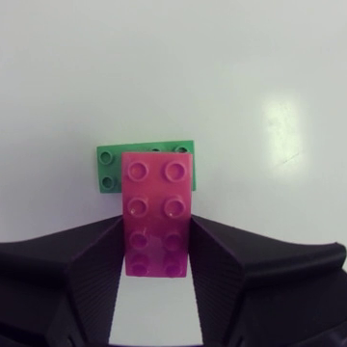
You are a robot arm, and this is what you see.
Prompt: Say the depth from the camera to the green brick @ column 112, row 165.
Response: The green brick @ column 112, row 165 sits 0.137 m from the camera.

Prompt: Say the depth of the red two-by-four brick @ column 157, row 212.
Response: The red two-by-four brick @ column 157, row 212 sits 0.096 m from the camera.

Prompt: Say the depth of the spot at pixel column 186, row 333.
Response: The spot at pixel column 186, row 333 sits 0.170 m from the camera.

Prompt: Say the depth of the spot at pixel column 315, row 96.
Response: The spot at pixel column 315, row 96 sits 0.139 m from the camera.

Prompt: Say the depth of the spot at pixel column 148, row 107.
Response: The spot at pixel column 148, row 107 sits 0.150 m from the camera.

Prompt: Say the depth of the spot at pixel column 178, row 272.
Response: The spot at pixel column 178, row 272 sits 0.100 m from the camera.

